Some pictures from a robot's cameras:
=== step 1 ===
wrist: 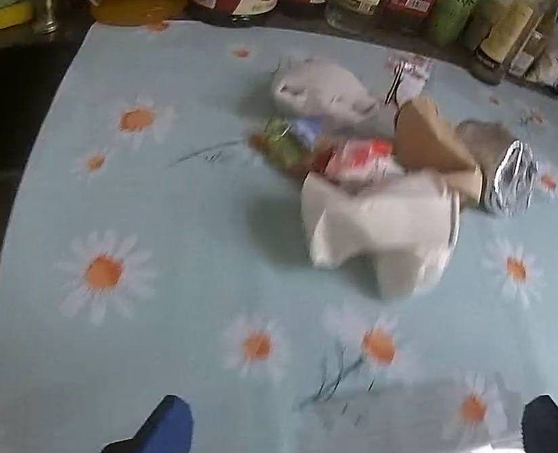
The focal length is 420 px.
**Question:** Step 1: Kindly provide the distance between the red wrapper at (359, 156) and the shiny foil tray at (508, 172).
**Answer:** 13.3 cm

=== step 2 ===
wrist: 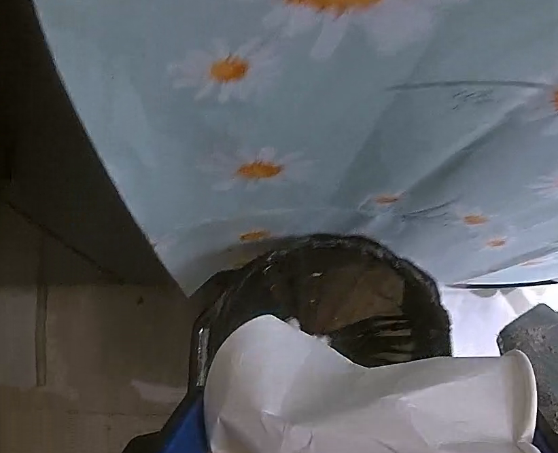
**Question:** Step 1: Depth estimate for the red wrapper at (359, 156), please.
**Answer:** 26.8 cm

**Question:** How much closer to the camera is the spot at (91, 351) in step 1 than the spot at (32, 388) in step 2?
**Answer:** 55.4 cm

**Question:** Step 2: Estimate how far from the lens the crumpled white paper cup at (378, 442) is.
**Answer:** 7.8 cm

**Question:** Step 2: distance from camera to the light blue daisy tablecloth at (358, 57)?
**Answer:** 12.6 cm

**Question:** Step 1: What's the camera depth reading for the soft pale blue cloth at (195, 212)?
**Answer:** 27.7 cm

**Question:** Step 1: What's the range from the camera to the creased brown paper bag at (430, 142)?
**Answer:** 28.7 cm

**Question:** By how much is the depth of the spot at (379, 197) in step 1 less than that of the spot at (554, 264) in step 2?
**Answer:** 20.2 cm

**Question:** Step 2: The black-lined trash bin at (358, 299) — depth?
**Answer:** 45.8 cm

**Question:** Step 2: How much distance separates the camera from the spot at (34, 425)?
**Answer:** 74.5 cm

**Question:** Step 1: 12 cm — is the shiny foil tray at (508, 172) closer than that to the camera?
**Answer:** No

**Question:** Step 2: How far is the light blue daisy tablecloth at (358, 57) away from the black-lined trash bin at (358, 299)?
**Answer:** 36.6 cm

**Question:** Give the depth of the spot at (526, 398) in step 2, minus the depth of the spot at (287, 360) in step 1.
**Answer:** -15.0 cm

